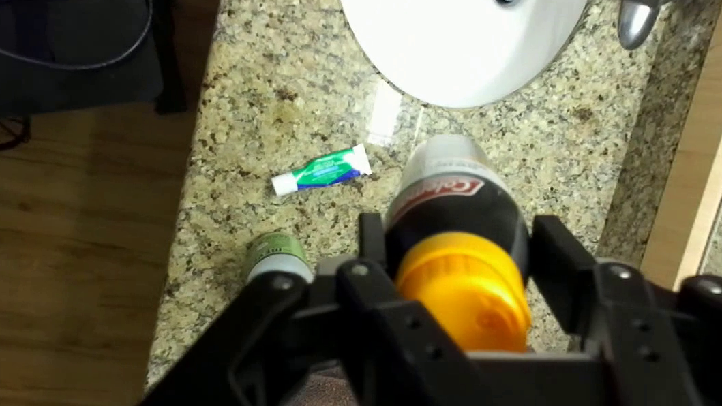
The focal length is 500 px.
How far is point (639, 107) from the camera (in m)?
0.66
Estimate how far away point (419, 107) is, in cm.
61.0
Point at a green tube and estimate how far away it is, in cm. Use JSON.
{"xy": [324, 170], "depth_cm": 57.9}
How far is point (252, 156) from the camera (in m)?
0.58
